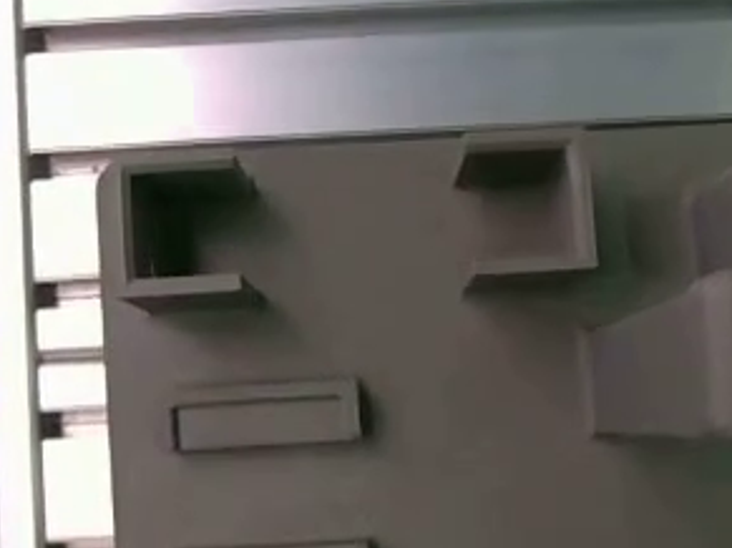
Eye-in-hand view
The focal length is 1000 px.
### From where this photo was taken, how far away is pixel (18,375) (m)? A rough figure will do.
0.30

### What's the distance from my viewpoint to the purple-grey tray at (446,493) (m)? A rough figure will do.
0.29

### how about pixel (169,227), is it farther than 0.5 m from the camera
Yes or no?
No.

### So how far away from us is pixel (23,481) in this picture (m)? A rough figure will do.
0.30

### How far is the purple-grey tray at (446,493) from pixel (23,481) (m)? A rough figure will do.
0.13

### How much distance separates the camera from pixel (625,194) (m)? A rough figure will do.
0.30

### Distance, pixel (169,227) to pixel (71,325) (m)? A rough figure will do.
0.04

